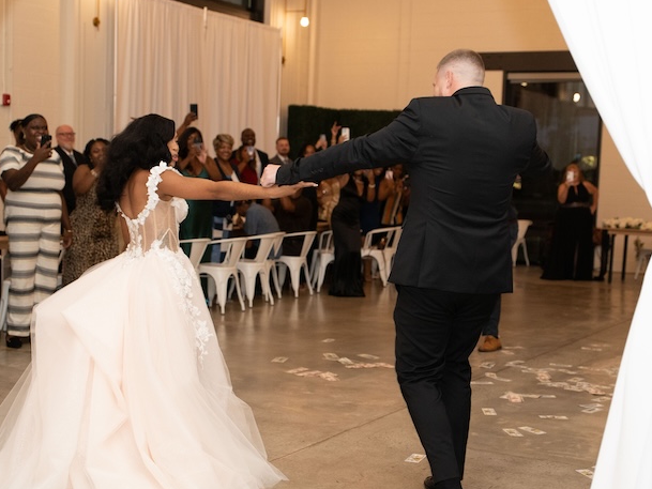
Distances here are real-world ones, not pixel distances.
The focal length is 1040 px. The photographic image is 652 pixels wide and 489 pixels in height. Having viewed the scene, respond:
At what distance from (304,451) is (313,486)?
1.98 ft

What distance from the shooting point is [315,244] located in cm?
1257

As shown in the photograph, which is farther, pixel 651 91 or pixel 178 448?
pixel 178 448

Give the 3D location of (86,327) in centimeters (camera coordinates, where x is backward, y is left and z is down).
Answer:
(-411, 94, 33)

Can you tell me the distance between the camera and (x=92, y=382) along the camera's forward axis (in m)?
4.09

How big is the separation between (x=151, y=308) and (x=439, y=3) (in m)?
13.3

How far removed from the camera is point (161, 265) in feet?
14.5

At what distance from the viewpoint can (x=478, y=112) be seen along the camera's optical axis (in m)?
3.83

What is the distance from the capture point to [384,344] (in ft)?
27.6

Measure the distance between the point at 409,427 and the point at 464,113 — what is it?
2.29 m

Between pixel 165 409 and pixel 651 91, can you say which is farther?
pixel 165 409

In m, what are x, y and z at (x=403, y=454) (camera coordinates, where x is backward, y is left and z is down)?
(-5.03, -0.37, 1.02)

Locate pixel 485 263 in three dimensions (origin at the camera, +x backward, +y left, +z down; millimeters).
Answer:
(-3874, -593, 72)

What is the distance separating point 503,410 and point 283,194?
270 cm

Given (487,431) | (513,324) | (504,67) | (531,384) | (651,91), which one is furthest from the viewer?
(504,67)

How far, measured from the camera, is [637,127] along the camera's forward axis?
2.62 m

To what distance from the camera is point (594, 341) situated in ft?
29.2

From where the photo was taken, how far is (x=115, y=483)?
155 inches

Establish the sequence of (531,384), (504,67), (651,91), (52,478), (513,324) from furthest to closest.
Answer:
(504,67), (513,324), (531,384), (52,478), (651,91)

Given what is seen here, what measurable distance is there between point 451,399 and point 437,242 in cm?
72

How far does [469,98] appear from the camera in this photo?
3.87 m

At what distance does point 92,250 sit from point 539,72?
33.5 ft

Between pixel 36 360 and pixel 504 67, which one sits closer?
pixel 36 360
